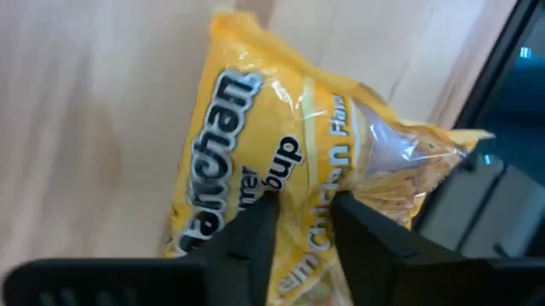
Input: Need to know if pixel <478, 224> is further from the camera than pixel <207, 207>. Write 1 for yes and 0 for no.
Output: 1
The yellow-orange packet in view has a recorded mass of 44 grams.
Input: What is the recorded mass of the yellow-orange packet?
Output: The recorded mass of the yellow-orange packet is 44 grams.
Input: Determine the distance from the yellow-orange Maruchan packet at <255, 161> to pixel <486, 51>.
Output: around 10.5 centimetres
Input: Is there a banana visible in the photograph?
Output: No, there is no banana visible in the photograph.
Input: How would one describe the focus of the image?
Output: Somewhat blurry and soft.
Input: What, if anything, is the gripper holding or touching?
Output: The gripper's dark fingers appear to be at a yellow-orange plastic packet.
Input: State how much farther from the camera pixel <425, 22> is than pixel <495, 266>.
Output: around 6.4 centimetres
